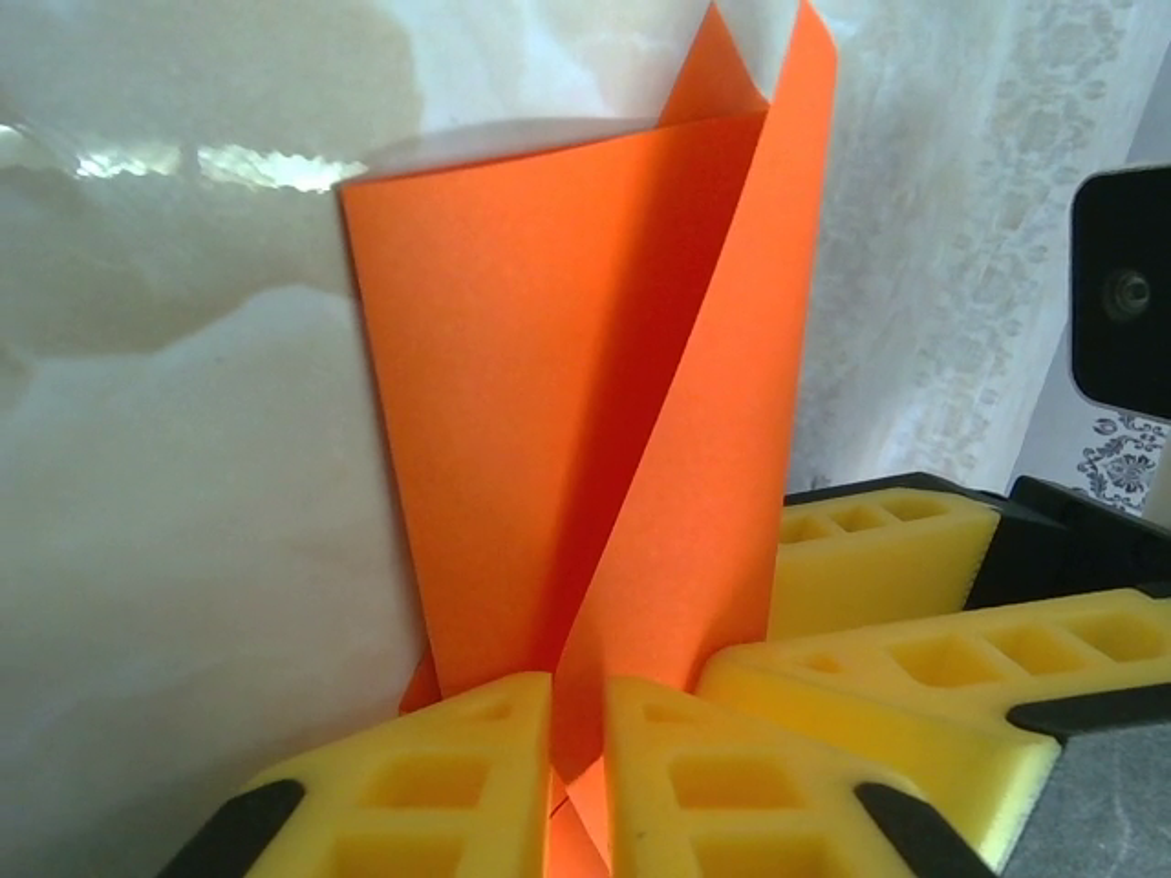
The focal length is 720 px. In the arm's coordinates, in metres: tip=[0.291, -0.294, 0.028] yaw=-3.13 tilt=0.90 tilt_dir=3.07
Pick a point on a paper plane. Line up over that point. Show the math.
Paper plane: pixel (549, 366)
Spot straight below the gripper: (579, 707)
Offset right in the image ≈ 0.006 m (measured parallel to the ground, though from here the point appears left of the landing spot)
Offset up in the image ≈ 0.043 m
Image right, in the arm's axes = (cos(yaw), sin(yaw)) = (cos(-3.13), sin(-3.13)) = (-1.000, -0.012)
Image up, in the arm's axes = (-sin(yaw), cos(yaw)) = (0.012, -1.000)
Move = offset right · image right + offset up · image up = 0.006 · (-1.000, -0.012) + 0.043 · (0.012, -1.000) = (-0.005, -0.043) m
New position = tip + move = (0.291, -0.294) + (-0.005, -0.043) = (0.286, -0.337) m
Distance to move = √((-0.005)² + (-0.043)²) = 0.043 m
Lined up before moving (within 0.02 m)? 0.043 ≥ 0.02, so no
